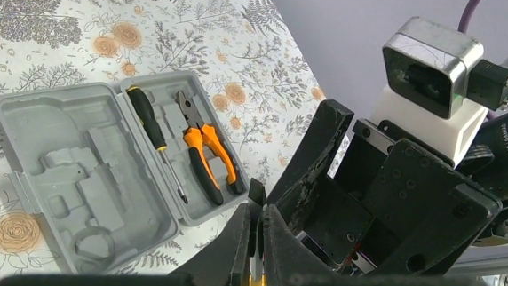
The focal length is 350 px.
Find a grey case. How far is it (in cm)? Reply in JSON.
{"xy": [90, 173], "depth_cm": 36.3}
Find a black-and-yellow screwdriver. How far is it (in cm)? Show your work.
Location: (141, 104)
Endpoints: (133, 86), (188, 200)
Size in the image = sqrt((188 - 133)**2 + (200 - 86)**2) = 127 px
Physical size ~ 15.5 cm
Distance from the camera = focal length * physical size / size in the image = 350 * 15.5 / 127 = 42.7 cm
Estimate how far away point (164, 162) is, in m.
0.424
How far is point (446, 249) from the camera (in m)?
0.163
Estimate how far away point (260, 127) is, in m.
0.581
